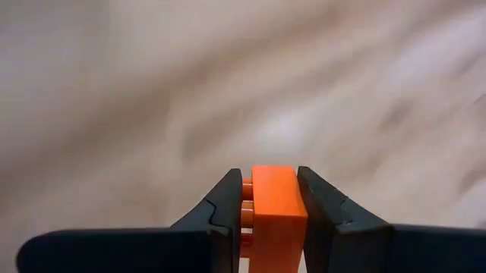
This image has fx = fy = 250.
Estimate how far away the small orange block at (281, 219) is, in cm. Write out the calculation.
True span ~ 1.8 cm
Edge pixels: (253, 219), (306, 220)
Apparent span = sqrt((306 - 253)**2 + (220 - 219)**2) = 53 px
Depth = focal length * true span / apparent span = 250 * 1.8 / 53 = 8.5 cm
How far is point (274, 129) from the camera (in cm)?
23.9
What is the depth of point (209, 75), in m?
0.23
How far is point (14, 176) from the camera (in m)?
0.20
